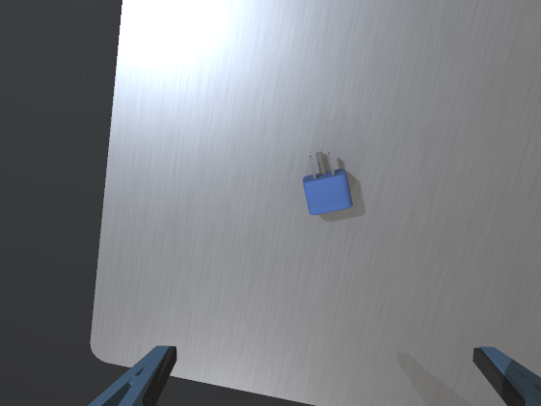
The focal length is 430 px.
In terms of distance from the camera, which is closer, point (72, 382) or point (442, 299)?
point (442, 299)

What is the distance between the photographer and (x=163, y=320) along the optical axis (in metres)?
0.350

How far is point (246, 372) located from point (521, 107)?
0.286 metres

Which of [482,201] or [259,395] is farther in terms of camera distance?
[259,395]

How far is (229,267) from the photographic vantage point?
0.335 meters

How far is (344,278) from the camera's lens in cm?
33.0

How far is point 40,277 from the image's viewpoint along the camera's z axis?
349mm

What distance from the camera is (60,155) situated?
0.325m

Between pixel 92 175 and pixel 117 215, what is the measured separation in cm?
3.4

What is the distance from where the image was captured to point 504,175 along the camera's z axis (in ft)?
0.995

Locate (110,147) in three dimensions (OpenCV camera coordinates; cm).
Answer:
(-11.7, -4.1, 32.0)

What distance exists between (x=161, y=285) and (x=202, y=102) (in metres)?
0.145

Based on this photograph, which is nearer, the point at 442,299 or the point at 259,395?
the point at 442,299

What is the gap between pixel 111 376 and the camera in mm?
366

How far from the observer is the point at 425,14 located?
283 millimetres

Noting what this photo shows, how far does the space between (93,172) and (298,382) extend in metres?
0.232

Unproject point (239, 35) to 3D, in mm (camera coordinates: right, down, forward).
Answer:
(-21, -113, 295)
